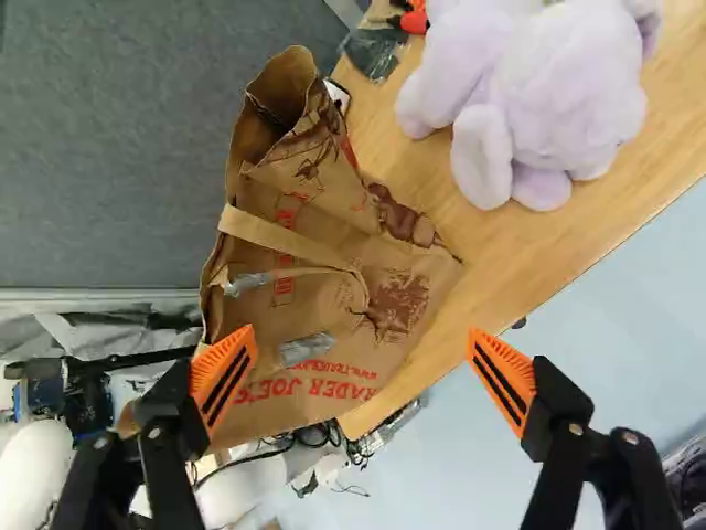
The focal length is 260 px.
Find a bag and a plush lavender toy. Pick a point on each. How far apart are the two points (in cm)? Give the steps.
Bag: pixel (320, 245), depth ~ 27.1 cm
Plush lavender toy: pixel (541, 94), depth ~ 20.0 cm
Difference in the image plane ~ 21.1 cm
Depth difference = 27.1 - 20.0 = 7.1 cm
Distance = sqrt(difference in the image plane**2 + depth difference**2) = sqrt(21.1**2 + 7.1**2) = 22.3 cm
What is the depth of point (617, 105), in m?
0.190
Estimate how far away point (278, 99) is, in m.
0.201
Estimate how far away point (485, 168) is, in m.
0.264
